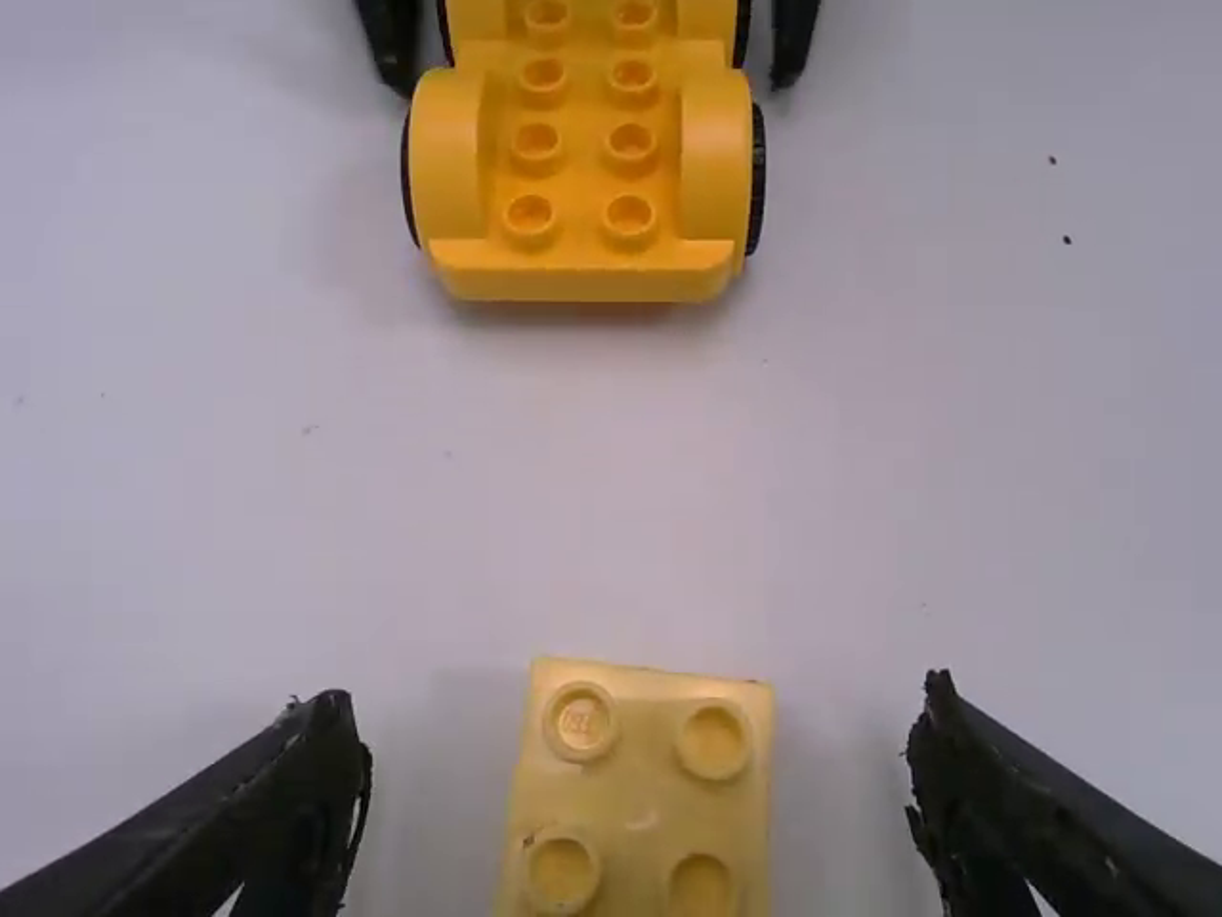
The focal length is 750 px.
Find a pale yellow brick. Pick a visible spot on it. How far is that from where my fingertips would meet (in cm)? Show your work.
Where the fingertips would meet: at (631, 736), depth: about 9.5 cm
Pale yellow brick: at (640, 812), depth: about 8.9 cm
Ahead = object depth - fingertip depth = 8.9 - 9.5 = -0.6 cm
Right of the fingertips: about 0.1 cm
Down from the fingertips: about 0.7 cm
Distance = sqrt(ahead^2 + right^2 + down^2) = sqrt((-0.6)^2 + 0.1^2 + 0.7^2) = 0.9 cm
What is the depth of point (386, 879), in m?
0.104
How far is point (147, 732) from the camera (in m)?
0.112
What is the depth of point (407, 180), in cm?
12.3
